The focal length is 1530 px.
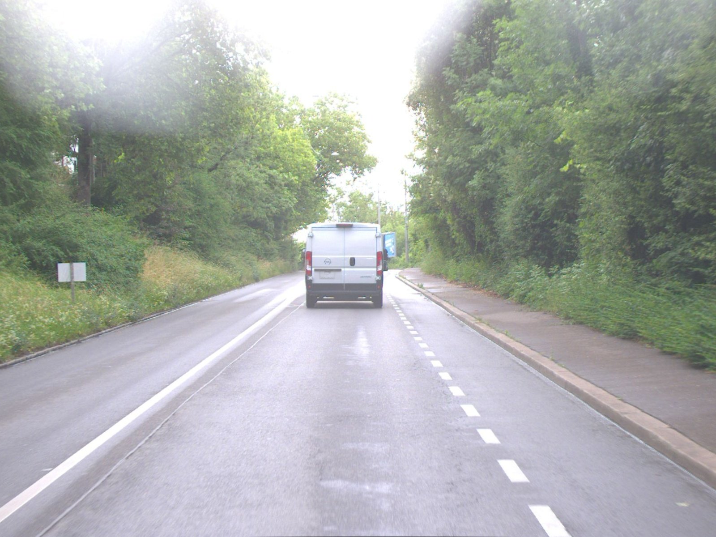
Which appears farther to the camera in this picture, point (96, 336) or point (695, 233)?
point (96, 336)

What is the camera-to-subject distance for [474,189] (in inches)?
1901

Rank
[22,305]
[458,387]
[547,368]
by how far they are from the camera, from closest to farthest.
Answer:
[458,387] → [547,368] → [22,305]

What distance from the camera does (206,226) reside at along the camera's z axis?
232ft

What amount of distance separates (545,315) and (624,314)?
8444mm

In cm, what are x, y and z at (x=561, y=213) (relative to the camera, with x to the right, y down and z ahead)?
(511, -138, 3849)

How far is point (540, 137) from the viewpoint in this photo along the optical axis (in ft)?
116

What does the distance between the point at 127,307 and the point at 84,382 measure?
50.7ft

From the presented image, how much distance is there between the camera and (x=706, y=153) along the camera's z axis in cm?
1973

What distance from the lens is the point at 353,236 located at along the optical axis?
3911cm

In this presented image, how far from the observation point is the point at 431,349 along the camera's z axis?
23.2m

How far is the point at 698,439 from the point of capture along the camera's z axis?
37.6 feet

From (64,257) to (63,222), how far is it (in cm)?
110

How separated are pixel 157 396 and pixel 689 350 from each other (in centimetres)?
570

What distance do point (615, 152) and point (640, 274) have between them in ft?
7.02

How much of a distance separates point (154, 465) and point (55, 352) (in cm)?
1546

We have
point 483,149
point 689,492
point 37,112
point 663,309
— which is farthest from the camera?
point 483,149

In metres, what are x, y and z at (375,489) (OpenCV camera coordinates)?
(0.11, 1.41, 9.89)

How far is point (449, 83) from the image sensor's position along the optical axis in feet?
157

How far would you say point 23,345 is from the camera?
2395 cm

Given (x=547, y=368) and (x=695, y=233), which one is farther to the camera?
(x=695, y=233)

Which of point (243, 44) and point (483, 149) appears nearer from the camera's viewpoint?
point (483, 149)

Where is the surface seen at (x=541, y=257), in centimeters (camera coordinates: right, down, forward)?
(488, -29, 4075)
